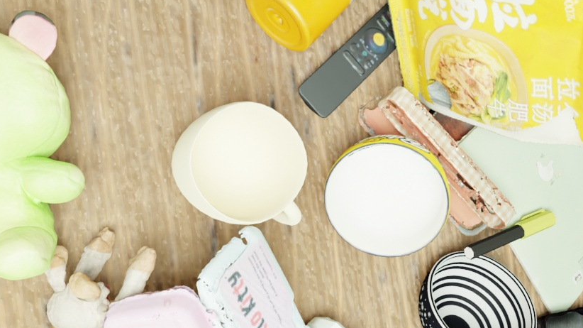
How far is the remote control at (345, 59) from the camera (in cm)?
66.0
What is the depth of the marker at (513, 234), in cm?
69.2
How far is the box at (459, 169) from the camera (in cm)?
66.2
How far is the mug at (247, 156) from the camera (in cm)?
55.6
